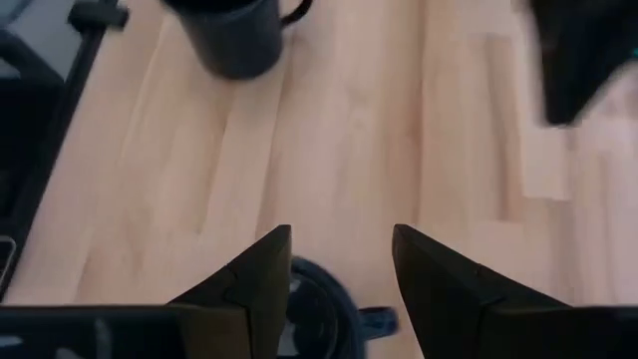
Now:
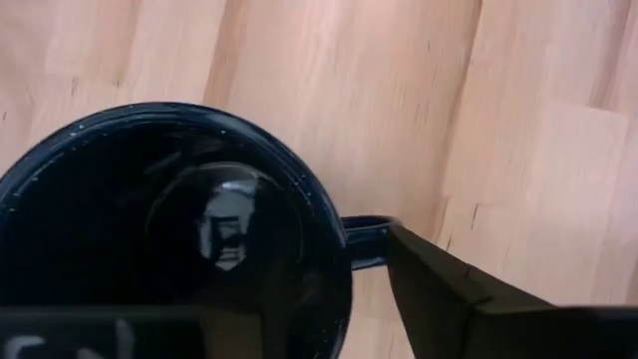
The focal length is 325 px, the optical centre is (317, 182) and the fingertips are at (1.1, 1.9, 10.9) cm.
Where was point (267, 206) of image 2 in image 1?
[304, 304]
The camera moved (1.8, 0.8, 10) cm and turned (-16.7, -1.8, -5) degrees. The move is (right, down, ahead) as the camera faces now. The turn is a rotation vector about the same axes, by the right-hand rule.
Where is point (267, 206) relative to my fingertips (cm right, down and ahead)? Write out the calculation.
Match in image 1: (304, 304)
Lens distortion: small
With the camera's turn undone = (304, 304) rotated by (16.7, 1.8, 5) degrees = (309, 203)
Parallax in x = 309 − 267 = 42 px
Pixels from centre = 309 − 317 = -8 px
Depth = (focal length × move right − pixels from centre × move ahead) ÷ parallax = (325 × 1.8 − (-8) × 10) ÷ 42 = (585 − (-80)) ÷ 42 = 665 ÷ 42 = 15.8 cm
Right of the camera = (x − centre x) × depth ÷ focal length = (267 − 317) × 15.8 ÷ 325 = -2.4 cm
Down from the camera = (y − centre y) × depth ÷ focal length = (206 − 182) × 15.8 ÷ 325 = 1.2 cm
Offset = (right, down, depth) − fingertips = (-2.4, 1.2, 15.8) − (1.1, 1.9, 10.9) = (-3.5, -0.7, 4.9) cm
If I closed now, would that point be between the fingertips? no
